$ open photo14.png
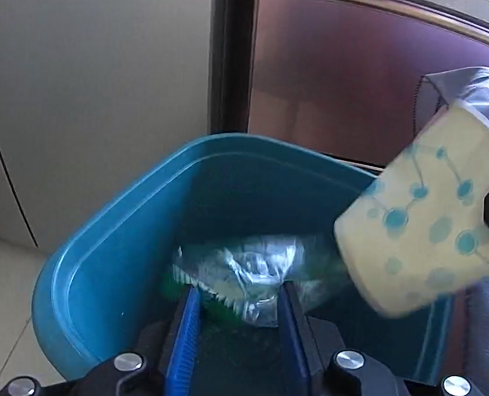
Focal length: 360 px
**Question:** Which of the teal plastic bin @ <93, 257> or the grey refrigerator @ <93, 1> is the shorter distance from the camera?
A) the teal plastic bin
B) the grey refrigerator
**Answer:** A

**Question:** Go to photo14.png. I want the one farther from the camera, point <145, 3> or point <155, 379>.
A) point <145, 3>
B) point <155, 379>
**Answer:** A

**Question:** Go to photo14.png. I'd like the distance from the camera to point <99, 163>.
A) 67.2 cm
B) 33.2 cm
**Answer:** A

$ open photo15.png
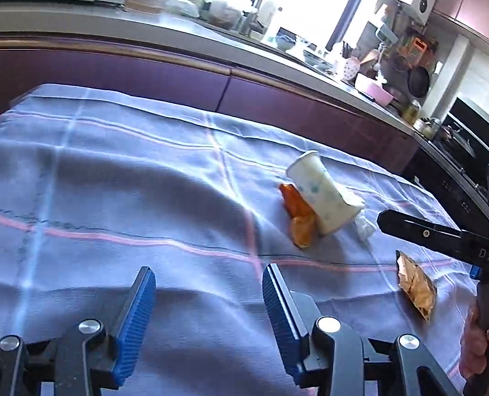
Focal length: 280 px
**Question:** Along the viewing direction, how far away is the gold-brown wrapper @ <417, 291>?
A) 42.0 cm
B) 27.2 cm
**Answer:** B

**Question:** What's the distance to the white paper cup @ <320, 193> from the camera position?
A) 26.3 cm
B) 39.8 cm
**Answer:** A

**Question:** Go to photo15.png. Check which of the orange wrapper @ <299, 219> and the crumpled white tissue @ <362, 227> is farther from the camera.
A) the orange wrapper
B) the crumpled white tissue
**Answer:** B

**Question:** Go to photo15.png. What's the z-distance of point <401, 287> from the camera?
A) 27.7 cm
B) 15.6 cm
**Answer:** A

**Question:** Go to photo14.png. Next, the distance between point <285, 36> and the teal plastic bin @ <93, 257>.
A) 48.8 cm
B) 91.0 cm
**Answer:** A

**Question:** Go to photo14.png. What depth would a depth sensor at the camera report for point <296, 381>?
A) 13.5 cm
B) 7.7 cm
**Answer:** B

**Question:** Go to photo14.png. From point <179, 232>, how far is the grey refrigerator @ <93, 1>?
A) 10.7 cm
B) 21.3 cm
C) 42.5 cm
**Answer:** C

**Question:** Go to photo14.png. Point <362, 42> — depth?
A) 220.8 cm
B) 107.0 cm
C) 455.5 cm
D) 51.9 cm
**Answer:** D

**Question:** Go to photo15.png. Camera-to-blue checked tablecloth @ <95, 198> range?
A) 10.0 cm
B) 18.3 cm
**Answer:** B

